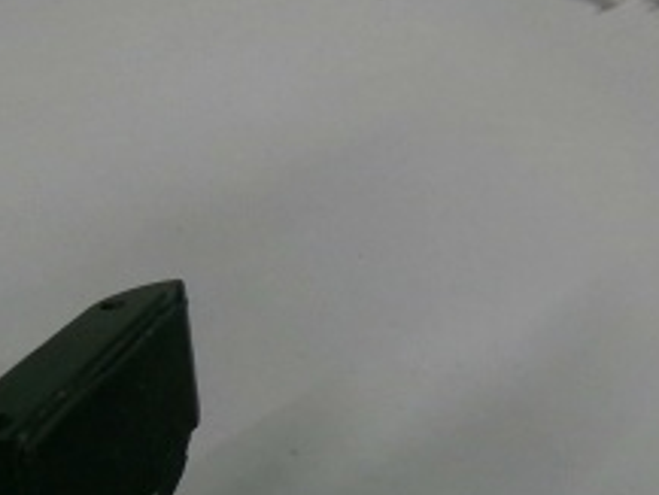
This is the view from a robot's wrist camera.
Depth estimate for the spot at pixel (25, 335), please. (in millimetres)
Around 140 mm.
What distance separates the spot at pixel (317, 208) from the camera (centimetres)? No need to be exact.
Around 16 cm.
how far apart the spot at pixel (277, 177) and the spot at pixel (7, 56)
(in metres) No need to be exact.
Around 0.09 m.
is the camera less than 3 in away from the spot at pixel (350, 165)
No.
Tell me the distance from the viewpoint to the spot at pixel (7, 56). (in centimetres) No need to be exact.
Around 19 cm.
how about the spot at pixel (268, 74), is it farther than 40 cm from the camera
No.
